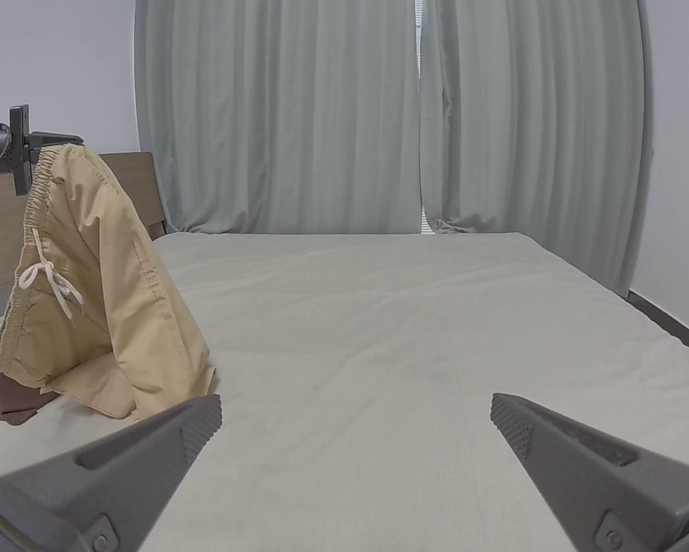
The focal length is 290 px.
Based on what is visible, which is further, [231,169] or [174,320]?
[231,169]

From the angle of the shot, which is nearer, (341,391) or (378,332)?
(341,391)

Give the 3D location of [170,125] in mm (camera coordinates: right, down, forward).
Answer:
(-951, -791, 1326)

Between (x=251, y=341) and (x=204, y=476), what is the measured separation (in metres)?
0.315

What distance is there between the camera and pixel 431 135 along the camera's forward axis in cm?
124.2

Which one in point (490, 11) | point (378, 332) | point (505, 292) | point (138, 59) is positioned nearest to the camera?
point (378, 332)

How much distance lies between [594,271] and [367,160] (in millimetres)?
1419

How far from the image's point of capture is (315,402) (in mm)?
457

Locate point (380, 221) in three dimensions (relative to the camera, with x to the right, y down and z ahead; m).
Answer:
(0.182, -0.276, 1.463)

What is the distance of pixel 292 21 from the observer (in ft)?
3.541

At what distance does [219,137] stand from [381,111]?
82.9cm

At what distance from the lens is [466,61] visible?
3.438ft

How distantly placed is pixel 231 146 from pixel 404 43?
989mm

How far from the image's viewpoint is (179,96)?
1.250 metres

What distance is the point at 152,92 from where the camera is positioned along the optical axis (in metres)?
1.216

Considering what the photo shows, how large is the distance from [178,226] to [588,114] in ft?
7.499

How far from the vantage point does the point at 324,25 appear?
3.510 ft

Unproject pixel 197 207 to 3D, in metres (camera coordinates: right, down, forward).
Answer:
(-0.817, -0.366, 1.501)

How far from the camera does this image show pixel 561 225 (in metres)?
1.284

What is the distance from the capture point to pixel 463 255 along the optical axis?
108.7cm

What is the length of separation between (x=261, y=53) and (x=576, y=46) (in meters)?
1.577

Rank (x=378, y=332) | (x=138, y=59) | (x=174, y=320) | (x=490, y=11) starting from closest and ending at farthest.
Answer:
(x=174, y=320)
(x=378, y=332)
(x=490, y=11)
(x=138, y=59)

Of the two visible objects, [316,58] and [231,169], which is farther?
[231,169]
